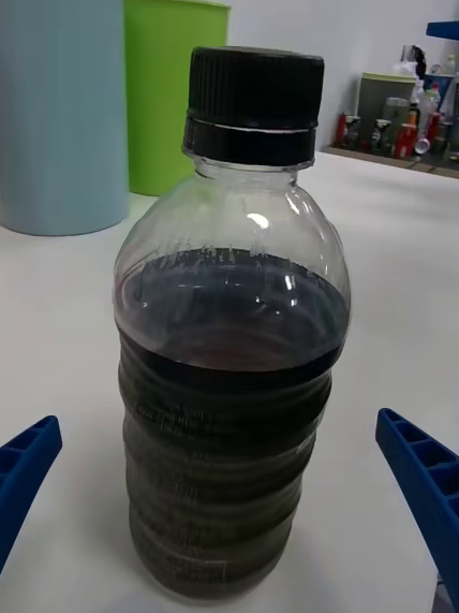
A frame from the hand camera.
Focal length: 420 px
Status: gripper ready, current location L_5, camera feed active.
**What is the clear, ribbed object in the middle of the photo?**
It is a plastic bottle partly filled with dark liquid.

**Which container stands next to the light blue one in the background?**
A lime green container stands next to the light blue one.

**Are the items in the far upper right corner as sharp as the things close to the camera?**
No, the items in the far upper right corner look blurrier than the things up close.

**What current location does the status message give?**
The status message gives the current location as L_5.

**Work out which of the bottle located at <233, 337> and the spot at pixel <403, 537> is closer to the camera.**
the bottle located at <233, 337>

